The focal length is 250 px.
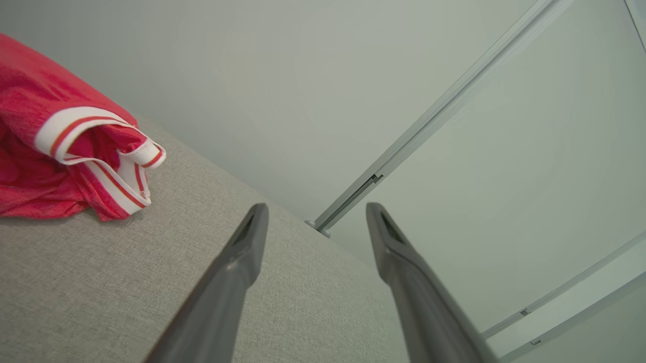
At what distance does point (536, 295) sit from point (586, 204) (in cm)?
50.5

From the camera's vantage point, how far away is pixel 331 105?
65.6 cm

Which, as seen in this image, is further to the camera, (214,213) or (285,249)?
(285,249)

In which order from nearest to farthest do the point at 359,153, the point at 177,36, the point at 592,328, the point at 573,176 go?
the point at 177,36, the point at 359,153, the point at 573,176, the point at 592,328

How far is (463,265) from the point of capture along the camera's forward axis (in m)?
0.98

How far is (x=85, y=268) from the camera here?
179 mm

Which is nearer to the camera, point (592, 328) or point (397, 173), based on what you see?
point (397, 173)

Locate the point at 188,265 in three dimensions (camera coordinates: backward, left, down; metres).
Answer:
(-0.241, 0.132, 0.073)

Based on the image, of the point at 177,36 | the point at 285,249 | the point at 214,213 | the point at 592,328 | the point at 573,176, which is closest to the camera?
the point at 214,213

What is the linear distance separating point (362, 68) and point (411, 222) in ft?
1.72

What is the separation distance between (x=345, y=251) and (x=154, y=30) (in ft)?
2.15

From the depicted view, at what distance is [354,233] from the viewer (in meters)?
0.87

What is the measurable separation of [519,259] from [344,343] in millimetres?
1027

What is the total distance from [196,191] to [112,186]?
0.13 m

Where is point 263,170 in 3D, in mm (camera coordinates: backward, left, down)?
(-727, 172, -60)

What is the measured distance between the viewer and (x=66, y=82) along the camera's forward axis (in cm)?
17.4

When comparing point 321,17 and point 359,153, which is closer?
point 321,17

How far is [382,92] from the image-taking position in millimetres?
650

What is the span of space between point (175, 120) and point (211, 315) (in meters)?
0.71

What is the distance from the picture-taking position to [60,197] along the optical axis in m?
0.18

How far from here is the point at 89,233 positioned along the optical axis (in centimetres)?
19.8

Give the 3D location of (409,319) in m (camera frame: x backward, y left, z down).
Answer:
(-0.064, -0.023, 0.034)

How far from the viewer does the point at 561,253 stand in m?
0.99
